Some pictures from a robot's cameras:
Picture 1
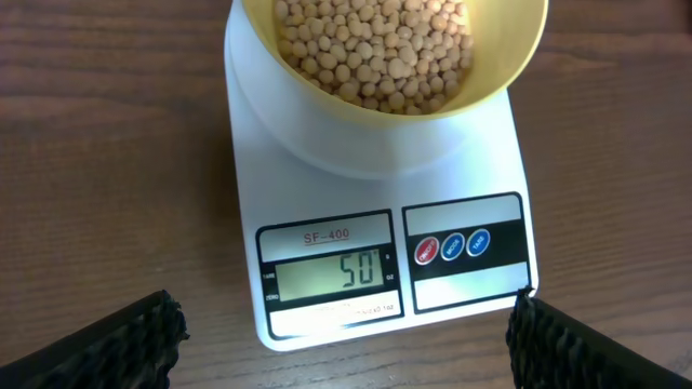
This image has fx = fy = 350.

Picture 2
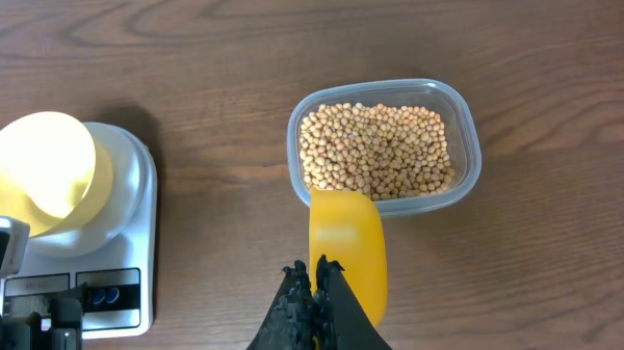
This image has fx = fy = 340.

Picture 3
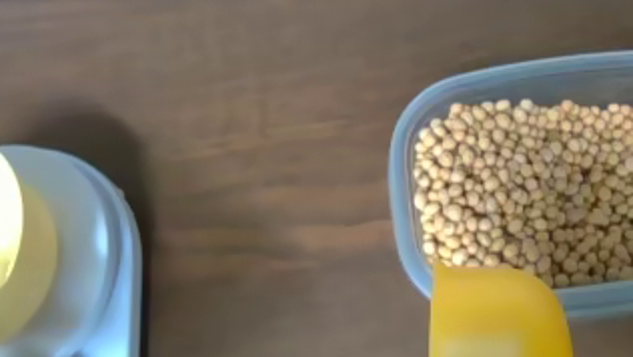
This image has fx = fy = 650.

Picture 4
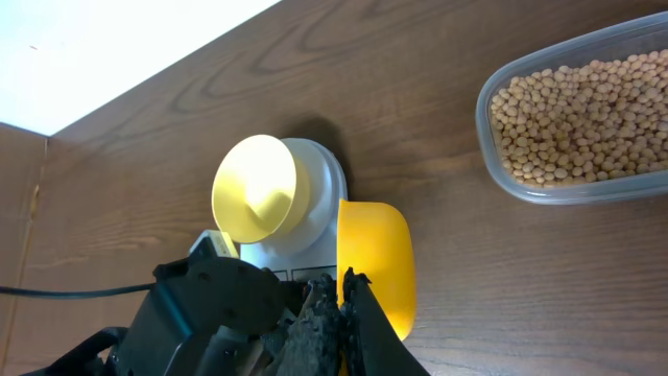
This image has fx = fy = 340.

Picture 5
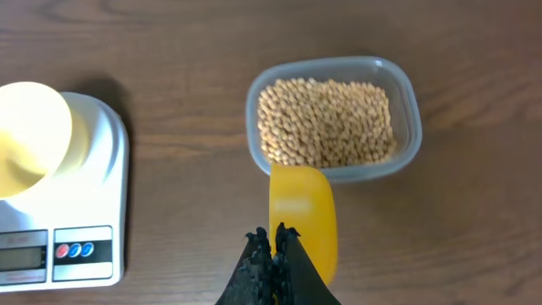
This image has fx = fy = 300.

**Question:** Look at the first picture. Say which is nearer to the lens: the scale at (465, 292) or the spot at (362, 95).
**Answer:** The spot at (362, 95)

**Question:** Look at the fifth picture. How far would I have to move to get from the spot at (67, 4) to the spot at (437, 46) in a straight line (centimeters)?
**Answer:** Approx. 52.2 cm

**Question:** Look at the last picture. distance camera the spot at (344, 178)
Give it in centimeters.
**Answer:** Approx. 27.0 cm

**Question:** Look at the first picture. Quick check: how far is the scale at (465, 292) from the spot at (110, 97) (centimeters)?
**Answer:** Approx. 21.7 cm

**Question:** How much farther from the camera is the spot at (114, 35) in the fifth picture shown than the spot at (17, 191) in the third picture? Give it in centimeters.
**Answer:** 8.0 cm

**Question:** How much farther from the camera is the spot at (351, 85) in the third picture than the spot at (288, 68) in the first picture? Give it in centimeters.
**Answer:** 28.8 cm

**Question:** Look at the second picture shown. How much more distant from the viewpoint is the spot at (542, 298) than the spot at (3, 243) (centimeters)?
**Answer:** Approx. 9.0 cm

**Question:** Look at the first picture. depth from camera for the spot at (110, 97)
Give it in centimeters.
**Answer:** Approx. 18.9 cm

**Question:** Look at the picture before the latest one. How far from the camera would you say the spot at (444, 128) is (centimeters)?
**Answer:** Approx. 35.9 cm

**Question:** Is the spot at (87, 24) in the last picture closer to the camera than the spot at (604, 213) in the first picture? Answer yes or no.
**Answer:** No

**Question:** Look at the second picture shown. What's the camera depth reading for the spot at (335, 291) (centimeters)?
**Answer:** Approx. 7.6 cm

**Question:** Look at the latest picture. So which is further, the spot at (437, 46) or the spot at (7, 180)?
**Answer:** The spot at (437, 46)

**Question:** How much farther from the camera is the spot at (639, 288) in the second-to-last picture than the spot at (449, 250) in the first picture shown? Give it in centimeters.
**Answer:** 7.1 cm

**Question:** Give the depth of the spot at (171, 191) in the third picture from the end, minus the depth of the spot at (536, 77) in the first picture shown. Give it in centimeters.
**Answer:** 17.9 cm

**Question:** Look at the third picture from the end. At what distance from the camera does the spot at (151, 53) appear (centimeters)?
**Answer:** Approx. 45.1 cm

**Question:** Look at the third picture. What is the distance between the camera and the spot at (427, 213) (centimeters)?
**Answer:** Approx. 28.9 cm

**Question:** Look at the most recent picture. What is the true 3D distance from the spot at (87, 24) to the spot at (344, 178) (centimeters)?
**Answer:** Approx. 41.5 cm

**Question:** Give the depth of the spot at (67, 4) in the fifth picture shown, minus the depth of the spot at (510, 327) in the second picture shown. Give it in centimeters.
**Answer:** 12.0 cm

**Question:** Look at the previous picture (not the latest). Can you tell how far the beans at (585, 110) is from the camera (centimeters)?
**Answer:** Approx. 25.8 cm

